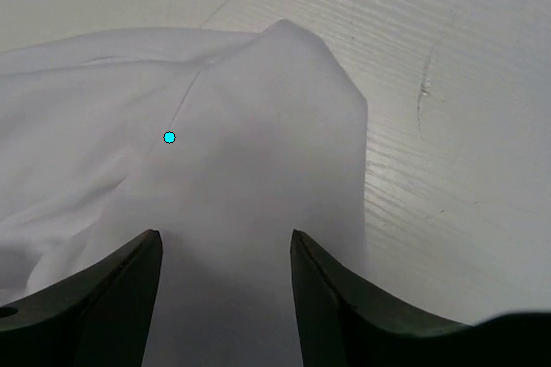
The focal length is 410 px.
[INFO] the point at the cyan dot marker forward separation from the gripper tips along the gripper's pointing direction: 5.3 centimeters
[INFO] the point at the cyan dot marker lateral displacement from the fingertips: left by 2.6 centimeters
